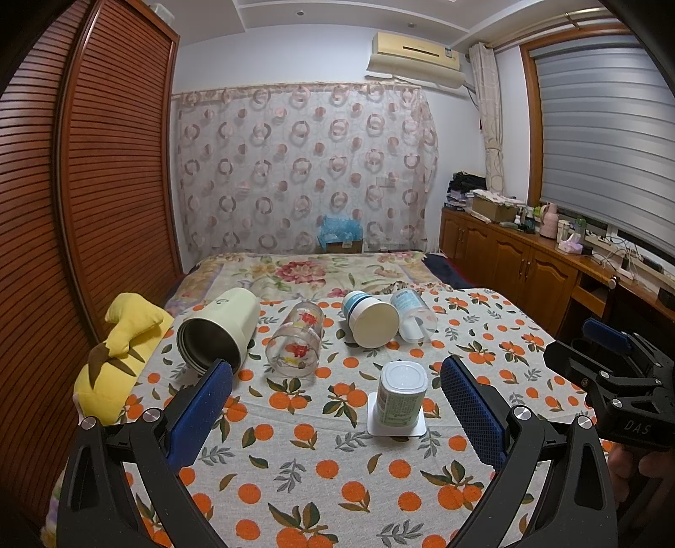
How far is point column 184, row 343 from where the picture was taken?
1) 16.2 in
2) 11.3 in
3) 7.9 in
2)

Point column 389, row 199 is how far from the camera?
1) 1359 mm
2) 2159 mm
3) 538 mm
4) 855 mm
2)

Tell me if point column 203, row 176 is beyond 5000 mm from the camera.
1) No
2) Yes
1)

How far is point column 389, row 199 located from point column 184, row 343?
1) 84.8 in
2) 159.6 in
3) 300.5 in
1)

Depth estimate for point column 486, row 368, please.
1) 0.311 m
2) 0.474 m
1)

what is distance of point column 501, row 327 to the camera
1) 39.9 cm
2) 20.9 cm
1)

